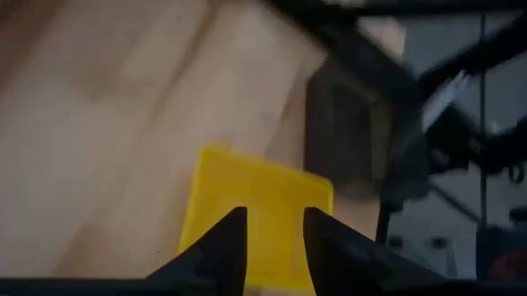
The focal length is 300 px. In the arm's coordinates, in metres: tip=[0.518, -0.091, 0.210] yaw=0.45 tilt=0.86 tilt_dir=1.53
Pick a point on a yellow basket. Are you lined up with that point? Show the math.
Yellow basket: at (237, 181)
Going straight down, the gripper lands at: (153, 264)
Gap right in the picture ≈ 0.062 m
Gap up in the picture ≈ 0.079 m
Picture right, in the arm's axes = (cos(yaw), sin(yaw)) = (cos(0.45), sin(0.45)) = (0.900, 0.435)
Picture up, in the arm's axes = (-sin(yaw), cos(yaw)) = (-0.435, 0.900)
Move = gap right × picture right + gap up × picture up = 0.062 × (0.900, 0.435) + 0.079 × (-0.435, 0.900) = (0.021, 0.098) m
Target = tip + move = (0.518, -0.091) + (0.021, 0.098) = (0.539, 0.007) m
Distance to move = √(0.021² + 0.098²) = 0.100 m
Lined up (within 0.02 m)? 0.100 ≥ 0.02, so no
